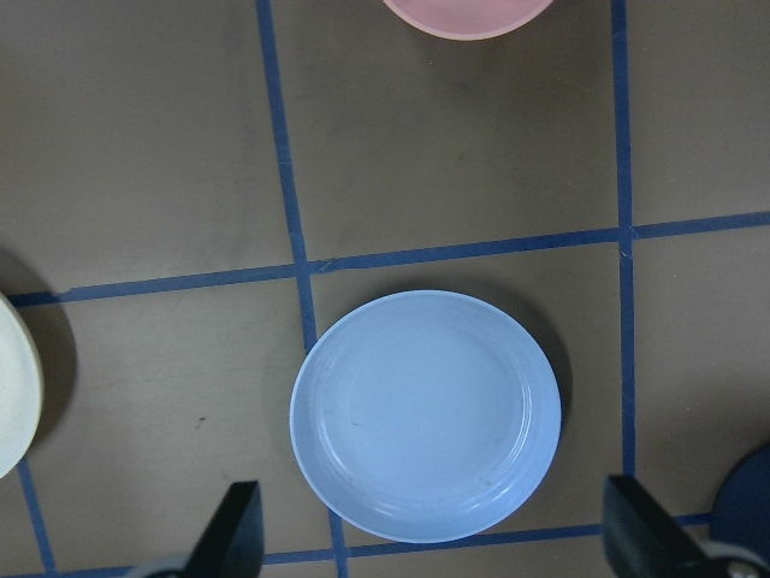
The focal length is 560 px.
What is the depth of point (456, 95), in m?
0.384
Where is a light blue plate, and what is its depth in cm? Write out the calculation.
Position in the image: (426, 418)
Opposite edges: (290, 416), (560, 416)
Size in pixels = 560 - 290 = 270 px
True size: about 19.8 cm
Distance = focal length * true size / size in pixels = 560 * 19.8 / 270 = 41.1 cm
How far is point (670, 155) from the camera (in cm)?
39.0
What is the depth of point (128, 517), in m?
0.453
